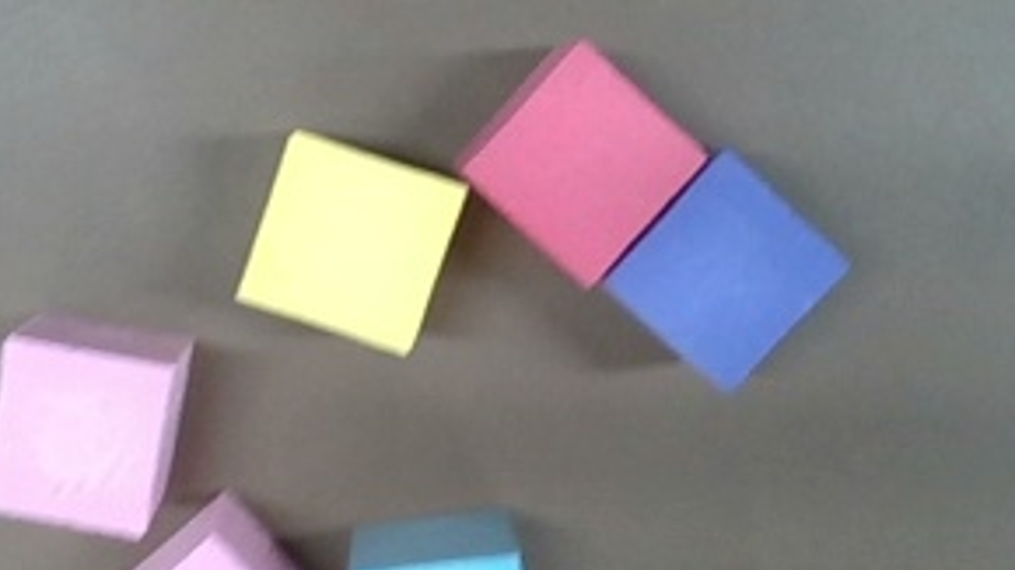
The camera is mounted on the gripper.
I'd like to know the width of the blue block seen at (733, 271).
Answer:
roughly 6.2 cm
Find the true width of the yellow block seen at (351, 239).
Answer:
roughly 6.3 cm
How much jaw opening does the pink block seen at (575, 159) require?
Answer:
roughly 6.3 cm
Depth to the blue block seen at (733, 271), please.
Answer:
roughly 46.2 cm
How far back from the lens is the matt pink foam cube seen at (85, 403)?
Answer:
roughly 47.5 cm
